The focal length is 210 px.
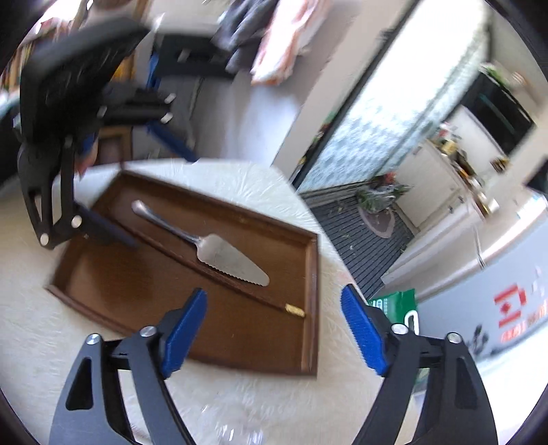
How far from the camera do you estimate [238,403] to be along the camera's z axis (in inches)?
5.75

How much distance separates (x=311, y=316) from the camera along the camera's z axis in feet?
0.68

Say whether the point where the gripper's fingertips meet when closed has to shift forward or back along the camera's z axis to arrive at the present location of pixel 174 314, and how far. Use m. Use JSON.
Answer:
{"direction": "back", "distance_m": 0.045}

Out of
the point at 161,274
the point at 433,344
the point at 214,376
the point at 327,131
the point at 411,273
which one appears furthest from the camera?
the point at 411,273

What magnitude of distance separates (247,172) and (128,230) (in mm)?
206

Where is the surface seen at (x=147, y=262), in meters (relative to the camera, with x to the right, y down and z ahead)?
(-0.127, 0.032, 0.183)

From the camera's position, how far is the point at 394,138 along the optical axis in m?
1.08

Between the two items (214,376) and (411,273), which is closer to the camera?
(214,376)

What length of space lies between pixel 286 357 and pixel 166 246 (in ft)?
0.55

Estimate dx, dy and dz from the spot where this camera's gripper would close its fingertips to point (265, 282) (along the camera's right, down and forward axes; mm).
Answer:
(-10, 18, 92)

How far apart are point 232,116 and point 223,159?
0.657 ft

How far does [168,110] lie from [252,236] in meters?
0.17

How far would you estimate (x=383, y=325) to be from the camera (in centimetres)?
7.6

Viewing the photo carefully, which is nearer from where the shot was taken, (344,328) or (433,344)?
(433,344)

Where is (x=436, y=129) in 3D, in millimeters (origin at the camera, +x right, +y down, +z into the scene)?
(1420, -884, 1252)

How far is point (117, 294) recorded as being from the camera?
0.15 m

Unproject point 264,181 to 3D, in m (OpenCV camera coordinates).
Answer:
(-0.014, -0.081, 0.334)

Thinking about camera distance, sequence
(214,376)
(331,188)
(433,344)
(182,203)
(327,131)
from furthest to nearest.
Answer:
(331,188) > (327,131) > (182,203) > (214,376) > (433,344)

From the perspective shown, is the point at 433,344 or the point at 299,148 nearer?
the point at 433,344

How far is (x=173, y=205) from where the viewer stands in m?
0.23

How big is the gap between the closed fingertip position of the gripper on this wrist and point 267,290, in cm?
9.4

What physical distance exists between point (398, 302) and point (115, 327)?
78.4cm

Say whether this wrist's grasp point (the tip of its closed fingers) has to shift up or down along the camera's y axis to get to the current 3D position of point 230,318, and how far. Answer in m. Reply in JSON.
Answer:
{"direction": "down", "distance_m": 0.048}

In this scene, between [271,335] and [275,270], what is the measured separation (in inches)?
2.92

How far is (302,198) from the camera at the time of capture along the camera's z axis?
1095 mm

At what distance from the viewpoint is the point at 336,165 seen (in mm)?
1000

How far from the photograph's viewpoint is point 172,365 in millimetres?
61
